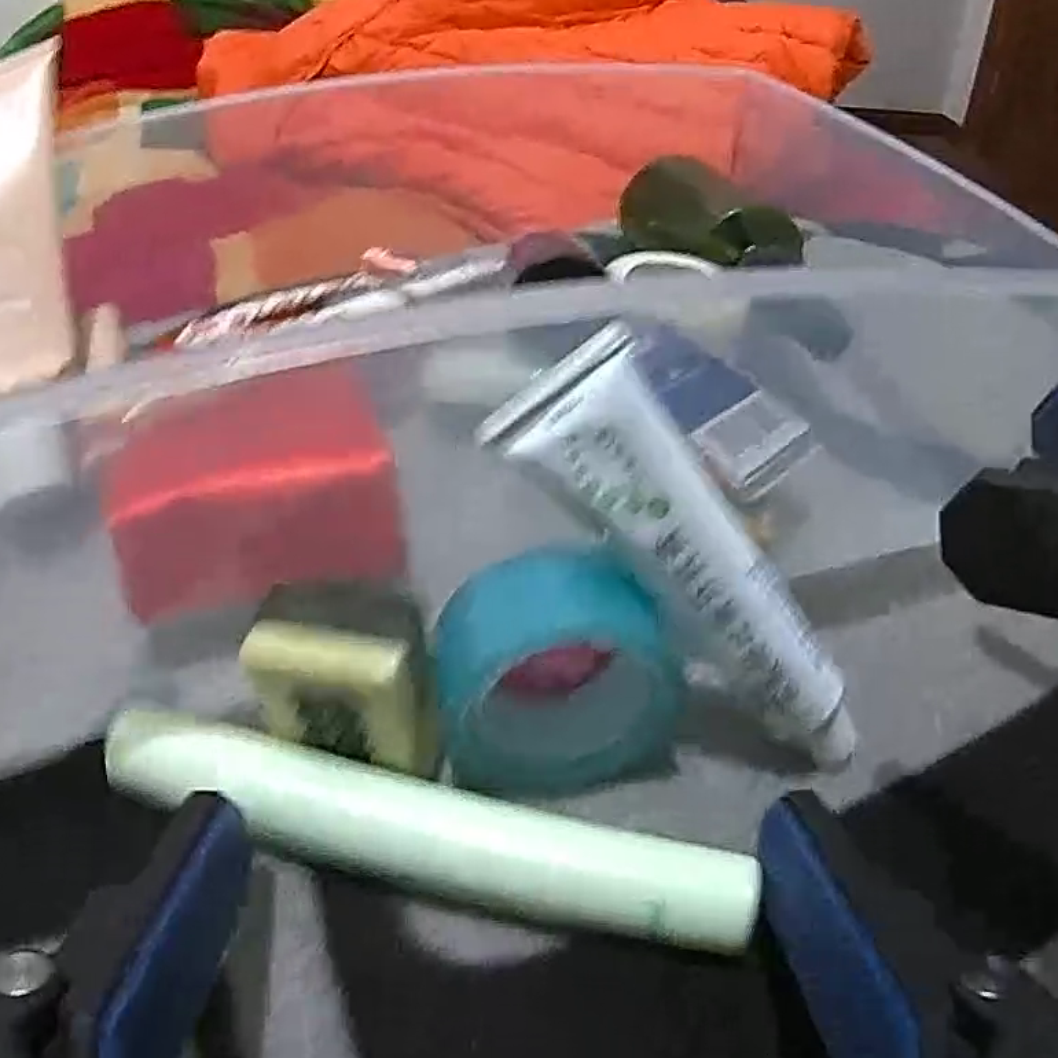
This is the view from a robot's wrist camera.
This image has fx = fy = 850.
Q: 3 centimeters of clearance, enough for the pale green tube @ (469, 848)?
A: Yes
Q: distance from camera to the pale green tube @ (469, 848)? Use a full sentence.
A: Seen from the camera, the pale green tube @ (469, 848) lies at a depth of 4.7 inches.
